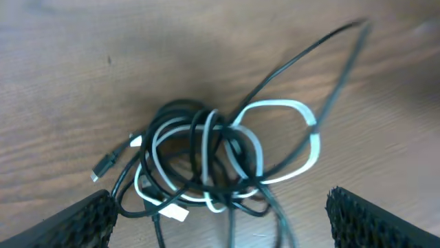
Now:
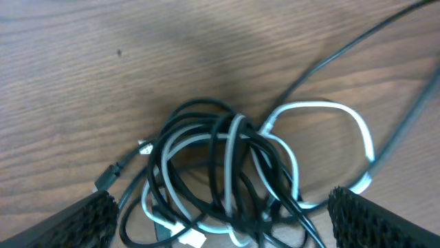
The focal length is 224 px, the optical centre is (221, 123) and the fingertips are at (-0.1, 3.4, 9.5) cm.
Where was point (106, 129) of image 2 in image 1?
[99, 126]
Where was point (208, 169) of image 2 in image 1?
[189, 154]
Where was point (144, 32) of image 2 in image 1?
[131, 43]
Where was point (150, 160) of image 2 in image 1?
[142, 146]
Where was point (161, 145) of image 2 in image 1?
[151, 134]
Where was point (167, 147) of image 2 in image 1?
[156, 135]
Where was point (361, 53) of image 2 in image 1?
[310, 62]
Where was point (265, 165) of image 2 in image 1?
[235, 151]
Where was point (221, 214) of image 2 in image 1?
[198, 184]
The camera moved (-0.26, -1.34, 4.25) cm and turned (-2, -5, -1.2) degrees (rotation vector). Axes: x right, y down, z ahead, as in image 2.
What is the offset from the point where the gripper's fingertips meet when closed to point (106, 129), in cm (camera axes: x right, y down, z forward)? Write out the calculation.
Same point in image 1: (99, 126)
Lens distortion: small
Corrected for the turn = (99, 126) rotated by (2, 5, 1.2) degrees = (123, 116)
Disparity in x = 123 - 106 = 17 px
Pixels from centre = 123 - 221 = -98 px
Depth = (focal length * move right - pixels from centre * move ahead) / disparity = (224 * (-0.26) - (-98) * 4.25) / 17 = (-58.24 - (-416.5)) / 17 = 358.26 / 17 = 21.1 cm
Right of the camera = (x - centre x) * depth / focal length = (106 - 221) * 21.1 / 224 = -10.8 cm
Down from the camera = (y - centre y) * depth / focal length = (129 - 123) * 21.1 / 224 = 0.6 cm
From the fingertips = (right, down, depth) - fingertips = (-10.8, 0.6, 21.1) - (-0.1, 3.4, 9.5) = (-10.7, -2.8, 11.6) cm
Between the fingers? no
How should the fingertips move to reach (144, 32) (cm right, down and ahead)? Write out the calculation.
Same point in image 1: (131, 43)
Lens distortion: small
Corrected for the turn = (131, 43) rotated by (2, 5, 1.2) degrees = (154, 35)
Disparity in x = 154 - 144 = 10 px
Pixels from centre = 154 - 221 = -67 px
Depth = (focal length * move right - pixels from centre * move ahead) / disparity = (224 * (-0.26) - (-67) * 4.25) / 10 = (-58.24 - (-284.75)) / 10 = 226.51 / 10 = 22.7 cm
Right of the camera = (x - centre x) * depth / focal length = (144 - 221) * 22.7 / 224 = -7.8 cm
Down from the camera = (y - centre y) * depth / focal length = (32 - 123) * 22.7 / 224 = -9.2 cm
From the fingertips = (right, down, depth) - fingertips = (-7.8, -9.2, 22.7) - (-0.1, 3.4, 9.5) = (-7.7, -12.6, 13.2) cm
Between the fingers? no
